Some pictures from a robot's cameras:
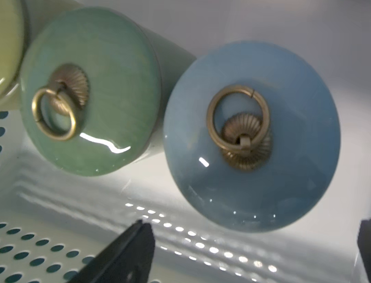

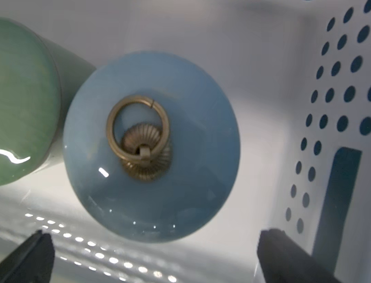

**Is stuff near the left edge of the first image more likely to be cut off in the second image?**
yes

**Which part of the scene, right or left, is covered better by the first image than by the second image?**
left

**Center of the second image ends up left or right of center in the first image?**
right

